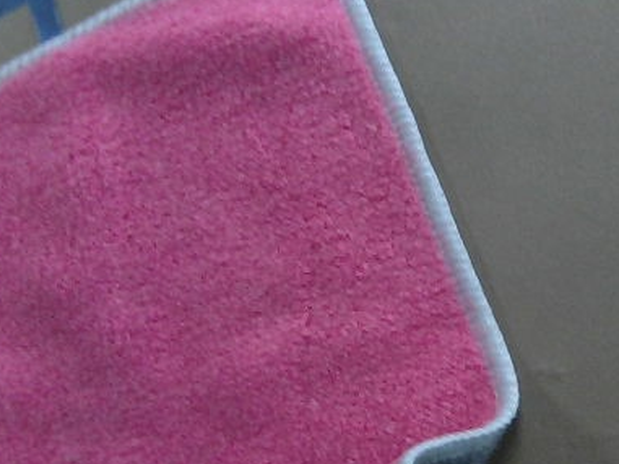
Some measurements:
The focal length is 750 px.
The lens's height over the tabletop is 19.4 cm.
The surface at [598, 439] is 0.0 cm above the tabletop.
